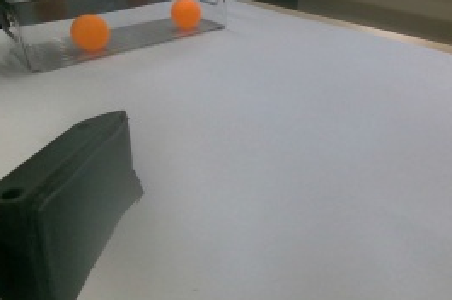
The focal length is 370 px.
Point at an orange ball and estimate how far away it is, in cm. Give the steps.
Pixel: (89, 28)
Edges: (90, 14), (90, 50)
Apparent span = 50 - 14 = 36 px
Real span ~ 3.8 cm
Distance = focal length * real span / apparent span = 370 * 3.8 / 36 = 39.1 cm
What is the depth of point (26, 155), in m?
0.247
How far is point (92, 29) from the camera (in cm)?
39.1
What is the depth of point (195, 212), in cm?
20.4
